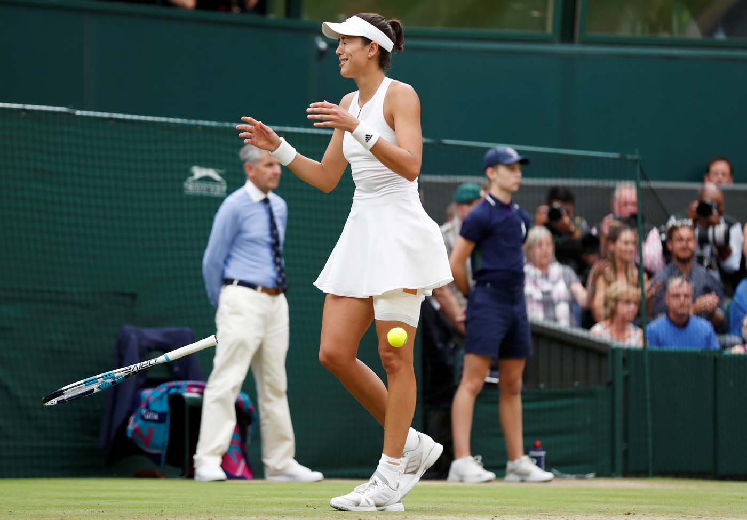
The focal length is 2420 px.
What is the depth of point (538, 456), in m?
18.23
